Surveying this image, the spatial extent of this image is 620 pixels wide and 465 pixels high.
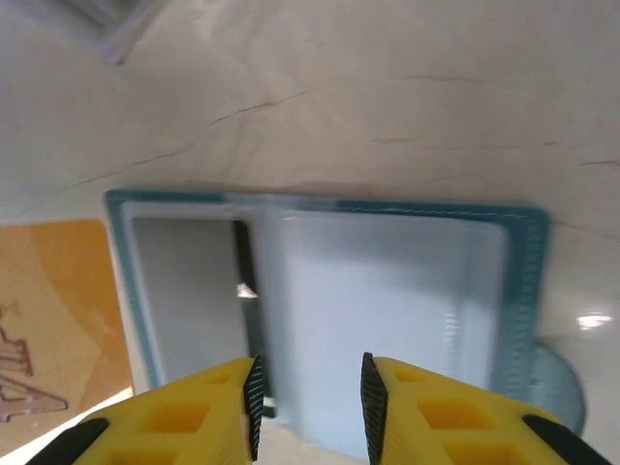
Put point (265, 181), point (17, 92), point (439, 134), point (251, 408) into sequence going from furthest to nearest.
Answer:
1. point (17, 92)
2. point (265, 181)
3. point (439, 134)
4. point (251, 408)

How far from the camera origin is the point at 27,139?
174mm

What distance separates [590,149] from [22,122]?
0.216 metres

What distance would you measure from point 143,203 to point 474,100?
0.417 ft

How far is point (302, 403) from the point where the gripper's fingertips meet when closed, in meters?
0.072

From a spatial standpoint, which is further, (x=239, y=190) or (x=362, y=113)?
(x=239, y=190)

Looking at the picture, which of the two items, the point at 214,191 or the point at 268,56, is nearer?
the point at 268,56

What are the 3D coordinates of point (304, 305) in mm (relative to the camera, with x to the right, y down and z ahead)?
(0, 26, 140)

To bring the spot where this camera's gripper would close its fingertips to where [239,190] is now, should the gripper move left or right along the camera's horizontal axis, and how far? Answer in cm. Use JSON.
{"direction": "left", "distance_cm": 2.5}

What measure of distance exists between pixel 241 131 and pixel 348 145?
3.8 centimetres

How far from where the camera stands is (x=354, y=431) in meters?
0.151

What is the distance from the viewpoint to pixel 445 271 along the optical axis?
11.7 centimetres

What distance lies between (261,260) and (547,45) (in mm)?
106

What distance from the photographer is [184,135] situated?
0.455 ft

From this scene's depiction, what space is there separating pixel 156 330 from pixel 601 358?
16.6 centimetres

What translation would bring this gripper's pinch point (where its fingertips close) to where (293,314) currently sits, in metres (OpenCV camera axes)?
(-0.006, -0.005, 0.050)

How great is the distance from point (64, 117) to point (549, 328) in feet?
0.645

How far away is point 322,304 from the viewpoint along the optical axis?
13.6cm

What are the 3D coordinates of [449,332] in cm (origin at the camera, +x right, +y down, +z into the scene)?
(4.6, 3.2, 12.1)

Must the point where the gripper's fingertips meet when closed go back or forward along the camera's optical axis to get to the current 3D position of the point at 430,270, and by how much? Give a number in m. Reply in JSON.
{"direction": "forward", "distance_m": 0.025}

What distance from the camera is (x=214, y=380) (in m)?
0.078

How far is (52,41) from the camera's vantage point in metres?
0.149

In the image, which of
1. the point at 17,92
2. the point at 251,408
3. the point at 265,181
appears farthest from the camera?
the point at 17,92

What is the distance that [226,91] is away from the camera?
0.415 ft

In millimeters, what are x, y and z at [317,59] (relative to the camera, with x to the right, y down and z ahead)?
(3, -51, 112)

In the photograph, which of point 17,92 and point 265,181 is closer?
point 265,181

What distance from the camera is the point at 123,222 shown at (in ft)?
0.536
